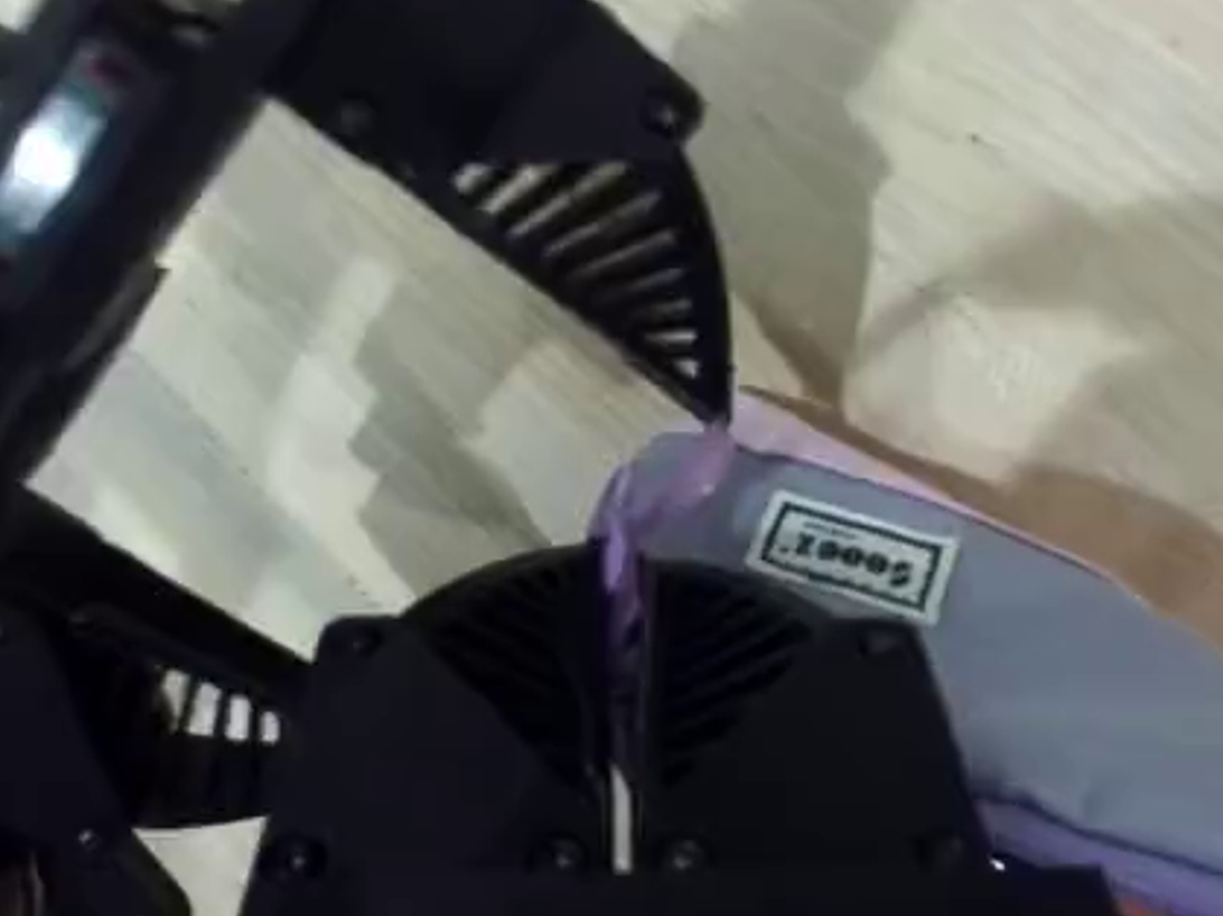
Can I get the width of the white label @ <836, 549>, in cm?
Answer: 1.6cm
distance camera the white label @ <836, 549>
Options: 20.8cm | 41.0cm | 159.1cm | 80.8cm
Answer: 20.8cm
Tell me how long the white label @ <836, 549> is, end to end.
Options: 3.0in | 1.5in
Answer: 1.5in
